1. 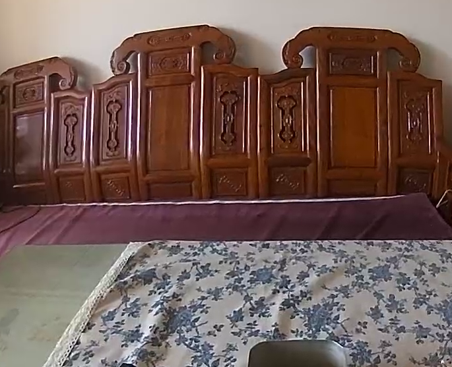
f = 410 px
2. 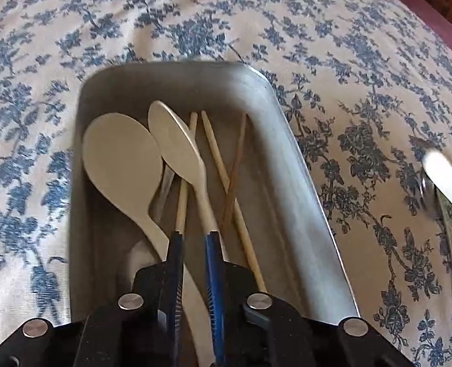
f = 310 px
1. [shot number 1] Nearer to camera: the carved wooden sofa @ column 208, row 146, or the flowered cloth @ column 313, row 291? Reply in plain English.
The flowered cloth, by the look of it.
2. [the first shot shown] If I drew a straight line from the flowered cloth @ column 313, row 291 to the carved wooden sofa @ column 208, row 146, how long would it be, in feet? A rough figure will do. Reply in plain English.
My estimate is 3 ft.
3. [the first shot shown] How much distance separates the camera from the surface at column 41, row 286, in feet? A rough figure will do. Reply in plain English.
It's roughly 3 ft from the lens.
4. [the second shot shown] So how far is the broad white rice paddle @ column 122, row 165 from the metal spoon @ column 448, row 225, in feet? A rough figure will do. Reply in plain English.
1 ft or so.
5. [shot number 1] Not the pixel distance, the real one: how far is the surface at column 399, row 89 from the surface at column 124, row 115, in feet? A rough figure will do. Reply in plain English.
They're about 4 ft apart.
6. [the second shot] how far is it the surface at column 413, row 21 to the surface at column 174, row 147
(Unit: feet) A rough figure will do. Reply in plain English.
Roughly 2 ft.
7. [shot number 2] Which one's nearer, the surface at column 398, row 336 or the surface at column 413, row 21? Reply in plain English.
The surface at column 398, row 336 is the nearer one.
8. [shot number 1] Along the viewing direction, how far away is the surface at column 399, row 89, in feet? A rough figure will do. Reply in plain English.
That's 5 ft.
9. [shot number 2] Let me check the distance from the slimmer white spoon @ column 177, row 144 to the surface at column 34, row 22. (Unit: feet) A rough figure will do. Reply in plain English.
Around 1 ft, point to point.
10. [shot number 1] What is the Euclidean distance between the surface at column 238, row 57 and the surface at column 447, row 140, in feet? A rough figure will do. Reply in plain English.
The distance is about 3 ft.
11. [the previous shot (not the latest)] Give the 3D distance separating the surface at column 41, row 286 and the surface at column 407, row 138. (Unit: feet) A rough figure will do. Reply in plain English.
~4 ft
